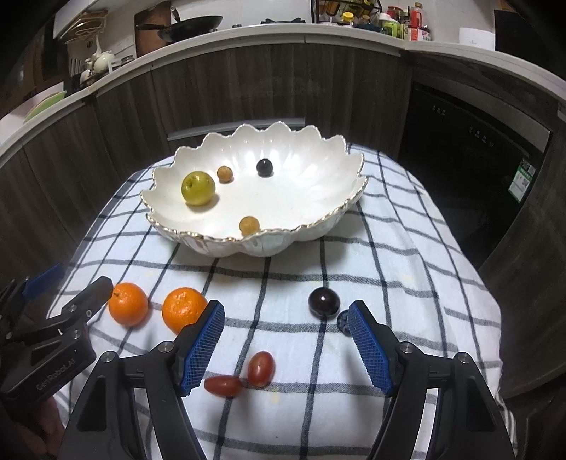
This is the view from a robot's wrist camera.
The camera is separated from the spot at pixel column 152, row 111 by 66 cm.
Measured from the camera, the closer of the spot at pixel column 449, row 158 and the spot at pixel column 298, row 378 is the spot at pixel column 298, row 378.
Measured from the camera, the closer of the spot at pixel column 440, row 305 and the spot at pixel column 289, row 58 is the spot at pixel column 440, row 305.
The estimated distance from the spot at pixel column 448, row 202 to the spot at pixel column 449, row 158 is 13 cm.
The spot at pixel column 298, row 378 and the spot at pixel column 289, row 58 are 85 cm apart.
